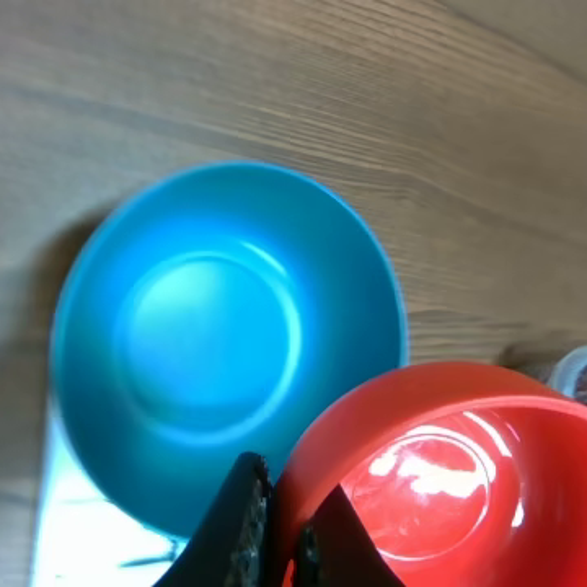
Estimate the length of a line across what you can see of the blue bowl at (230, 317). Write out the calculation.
Real size ≈ 16.0 cm
Edge pixels: (74, 449), (351, 208)
Apparent size = √((351 - 74)² + (449 - 208)²) = 367 px
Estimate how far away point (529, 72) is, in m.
0.490
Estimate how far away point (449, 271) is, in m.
0.432
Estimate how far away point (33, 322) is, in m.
0.283
